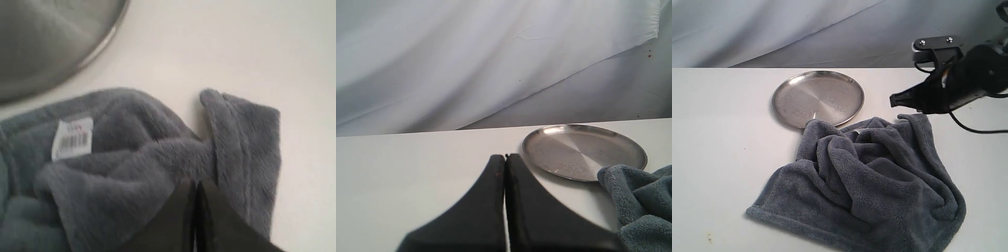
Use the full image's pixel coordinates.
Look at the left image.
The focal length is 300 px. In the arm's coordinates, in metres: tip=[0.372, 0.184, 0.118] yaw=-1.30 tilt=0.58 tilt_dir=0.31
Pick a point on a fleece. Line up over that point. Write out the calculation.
Fleece: pixel (133, 163)
Spot straight below the gripper: (193, 207)
Offset right in the picture ≈ -0.044 m
Offset up in the picture ≈ 0.031 m
Picture right, in the arm's axes = (cos(yaw), sin(yaw)) = (cos(-1.30), sin(-1.30)) = (0.267, -0.964)
Picture up, in the arm's axes = (-sin(yaw), cos(yaw)) = (0.964, 0.267)
Move = offset right × picture right + offset up × picture up = -0.044 × (0.267, -0.964) + 0.031 × (0.964, 0.267) = (0.018, 0.051) m
New position = tip + move = (0.372, 0.184) + (0.018, 0.051) = (0.390, 0.235) m
Distance to move = √(0.018² + 0.051²) = 0.054 m
Lined up already (within 0.02 m)? 0.054 ≥ 0.02, so no
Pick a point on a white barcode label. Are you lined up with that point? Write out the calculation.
White barcode label: pixel (74, 138)
Spot straight below the gripper: (193, 207)
Offset right in the picture ≈ -0.097 m
Offset up in the picture ≈ 0.053 m
Picture right, in the arm's axes = (cos(yaw), sin(yaw)) = (cos(-1.30), sin(-1.30)) = (0.267, -0.964)
Picture up, in the arm's axes = (-sin(yaw), cos(yaw)) = (0.964, 0.267)
Move = offset right × picture right + offset up × picture up = -0.097 × (0.267, -0.964) + 0.053 × (0.964, 0.267) = (0.025, 0.108) m
New position = tip + move = (0.372, 0.184) + (0.025, 0.108) = (0.397, 0.292) m
Distance to move = √(0.025² + 0.108²) = 0.111 m
Lined up (within 0.02 m)? 0.111 ≥ 0.02, so no
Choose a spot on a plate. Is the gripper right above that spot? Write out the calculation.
Plate: pixel (42, 42)
Spot straight below the gripper: (193, 207)
Offset right in the picture ≈ -0.148 m
Offset up in the picture ≈ 0.152 m
Picture right, in the arm's axes = (cos(yaw), sin(yaw)) = (cos(-1.30), sin(-1.30)) = (0.267, -0.964)
Picture up, in the arm's axes = (-sin(yaw), cos(yaw)) = (0.964, 0.267)
Move = offset right × picture right + offset up × picture up = -0.148 × (0.267, -0.964) + 0.152 × (0.964, 0.267) = (0.107, 0.183) m
New position = tip + move = (0.372, 0.184) + (0.107, 0.183) = (0.479, 0.367) m
Distance to move = √(0.107² + 0.183²) = 0.212 m
Lined up (within 0.02 m)? 0.212 ≥ 0.02, so no
